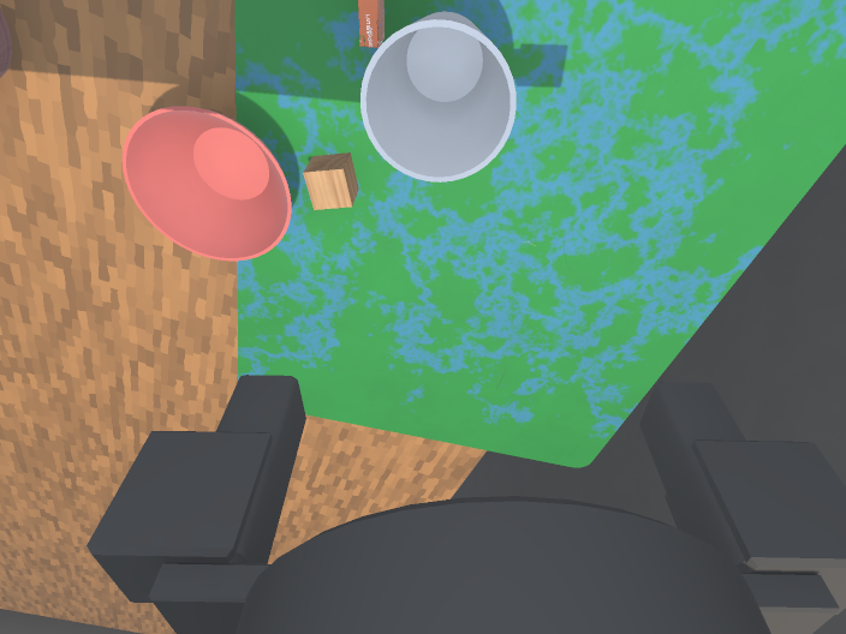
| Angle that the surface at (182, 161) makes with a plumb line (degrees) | 34° |
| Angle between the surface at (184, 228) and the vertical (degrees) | 28° |
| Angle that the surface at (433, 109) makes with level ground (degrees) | 83° |
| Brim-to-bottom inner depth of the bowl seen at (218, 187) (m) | 0.045 metres |
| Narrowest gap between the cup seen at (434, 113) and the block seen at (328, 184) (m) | 0.062 metres |
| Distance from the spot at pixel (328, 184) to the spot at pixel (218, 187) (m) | 0.101 metres |
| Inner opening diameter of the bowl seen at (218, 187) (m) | 0.110 metres |
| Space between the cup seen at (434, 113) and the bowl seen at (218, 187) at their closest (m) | 0.086 metres |
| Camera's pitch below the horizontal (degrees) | 50° |
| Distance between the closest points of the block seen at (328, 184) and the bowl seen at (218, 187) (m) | 0.013 metres |
